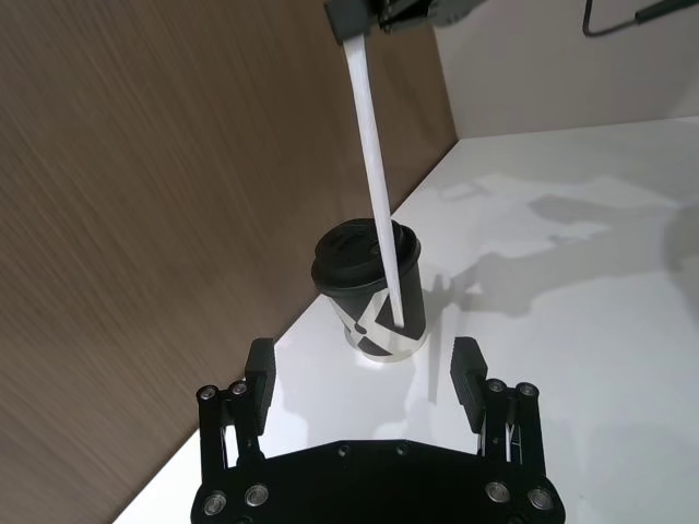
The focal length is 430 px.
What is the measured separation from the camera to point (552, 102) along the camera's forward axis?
640mm

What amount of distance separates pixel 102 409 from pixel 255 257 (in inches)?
7.23

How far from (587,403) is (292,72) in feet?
1.304

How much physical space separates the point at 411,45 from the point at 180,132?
40.1 centimetres

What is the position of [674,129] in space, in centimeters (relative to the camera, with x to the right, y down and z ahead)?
(41.7, -17.3, 54.4)

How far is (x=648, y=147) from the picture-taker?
0.526 meters

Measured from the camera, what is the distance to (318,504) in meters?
0.115

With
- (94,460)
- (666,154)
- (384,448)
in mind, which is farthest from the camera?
(666,154)

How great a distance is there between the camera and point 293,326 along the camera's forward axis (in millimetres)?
465

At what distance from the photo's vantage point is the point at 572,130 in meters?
0.639

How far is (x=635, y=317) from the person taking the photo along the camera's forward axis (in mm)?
328

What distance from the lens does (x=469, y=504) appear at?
0.111m

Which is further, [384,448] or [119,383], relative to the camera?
[119,383]

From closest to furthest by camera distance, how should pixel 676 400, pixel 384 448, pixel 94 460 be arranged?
pixel 384 448 < pixel 676 400 < pixel 94 460

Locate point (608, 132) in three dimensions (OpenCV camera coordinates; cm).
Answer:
(36.5, -18.4, 59.7)

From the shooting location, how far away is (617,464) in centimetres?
24.9

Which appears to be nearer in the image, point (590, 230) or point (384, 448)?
point (384, 448)

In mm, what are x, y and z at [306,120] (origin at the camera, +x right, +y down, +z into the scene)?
(-46, -156, 466)

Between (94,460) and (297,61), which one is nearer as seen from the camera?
(94,460)

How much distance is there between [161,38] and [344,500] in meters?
0.357

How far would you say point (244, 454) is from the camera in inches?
5.61

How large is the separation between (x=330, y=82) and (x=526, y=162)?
0.303 meters
